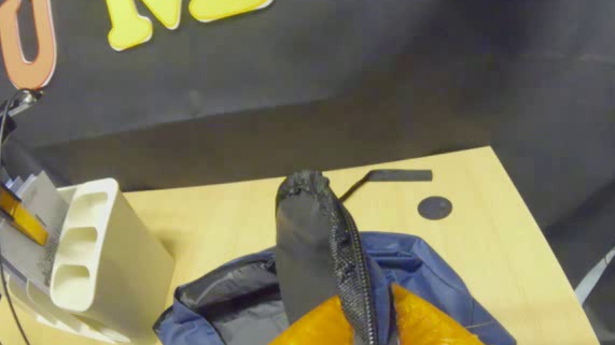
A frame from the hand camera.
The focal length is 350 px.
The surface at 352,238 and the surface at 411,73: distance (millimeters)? 471
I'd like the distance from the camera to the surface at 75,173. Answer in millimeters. 757
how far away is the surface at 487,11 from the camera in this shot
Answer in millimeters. 430
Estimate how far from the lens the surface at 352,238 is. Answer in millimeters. 138
